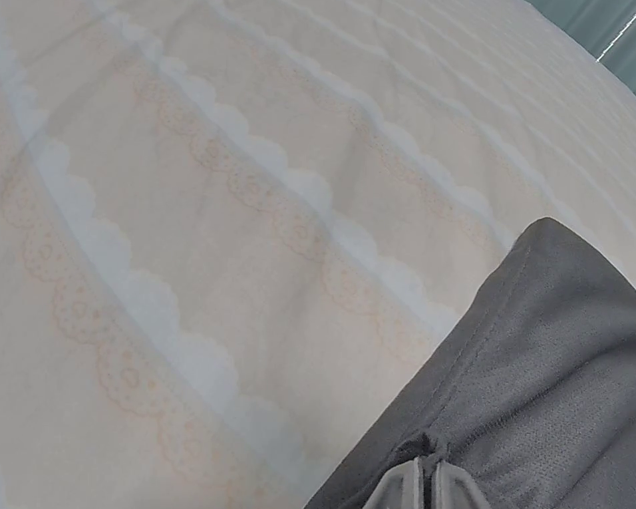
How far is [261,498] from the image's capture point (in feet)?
0.294

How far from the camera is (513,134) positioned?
24.4 cm

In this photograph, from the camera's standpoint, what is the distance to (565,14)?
0.999 m

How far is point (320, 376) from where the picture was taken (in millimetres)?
114

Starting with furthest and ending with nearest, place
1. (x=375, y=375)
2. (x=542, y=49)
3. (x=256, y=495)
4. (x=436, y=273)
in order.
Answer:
1. (x=542, y=49)
2. (x=436, y=273)
3. (x=375, y=375)
4. (x=256, y=495)

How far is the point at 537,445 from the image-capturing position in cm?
10.2

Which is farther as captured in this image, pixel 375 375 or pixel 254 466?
pixel 375 375

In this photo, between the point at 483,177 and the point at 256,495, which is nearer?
the point at 256,495

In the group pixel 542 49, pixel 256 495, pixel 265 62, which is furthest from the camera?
pixel 542 49

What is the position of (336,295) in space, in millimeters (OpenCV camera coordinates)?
(7, 15, 131)

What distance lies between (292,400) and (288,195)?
84 mm

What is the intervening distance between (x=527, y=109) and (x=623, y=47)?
127.5 cm

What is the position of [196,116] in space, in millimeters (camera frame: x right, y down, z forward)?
(-61, -66, 167)

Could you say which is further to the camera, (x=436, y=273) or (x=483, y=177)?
(x=483, y=177)

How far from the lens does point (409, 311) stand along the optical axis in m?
0.134

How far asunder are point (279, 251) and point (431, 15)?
40.9 cm

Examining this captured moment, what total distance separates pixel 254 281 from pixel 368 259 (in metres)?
0.047

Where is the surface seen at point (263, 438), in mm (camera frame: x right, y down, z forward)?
(-19, 55, 99)

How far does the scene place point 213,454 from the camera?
94mm

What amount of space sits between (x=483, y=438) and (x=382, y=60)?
0.266 meters

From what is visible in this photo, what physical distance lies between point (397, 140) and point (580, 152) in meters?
0.227

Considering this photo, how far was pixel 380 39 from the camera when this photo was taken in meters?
0.278

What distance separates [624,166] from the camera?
0.993ft
